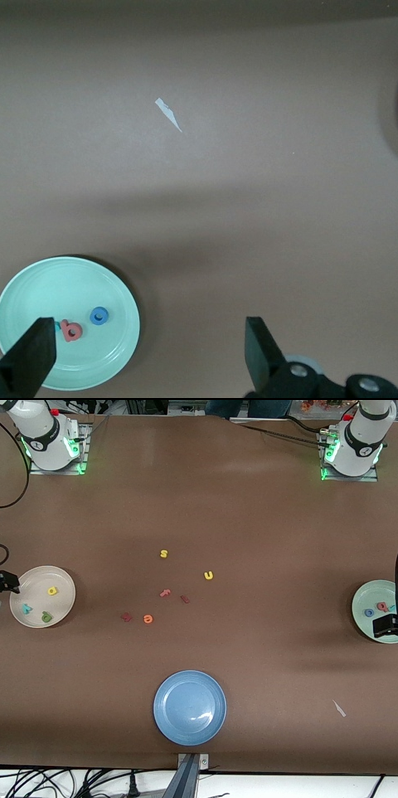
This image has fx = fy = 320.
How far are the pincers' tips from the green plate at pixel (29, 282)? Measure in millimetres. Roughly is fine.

346

